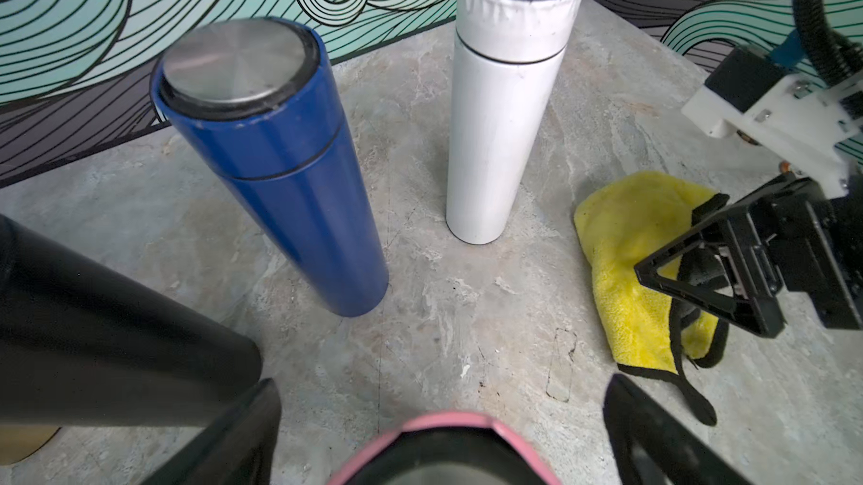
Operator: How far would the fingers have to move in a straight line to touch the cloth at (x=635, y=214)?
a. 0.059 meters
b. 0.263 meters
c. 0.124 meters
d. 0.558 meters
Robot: b
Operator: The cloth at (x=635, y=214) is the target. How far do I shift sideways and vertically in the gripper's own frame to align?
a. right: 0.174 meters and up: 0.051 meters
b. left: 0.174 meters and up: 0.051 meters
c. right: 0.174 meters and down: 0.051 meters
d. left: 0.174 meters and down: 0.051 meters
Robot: c
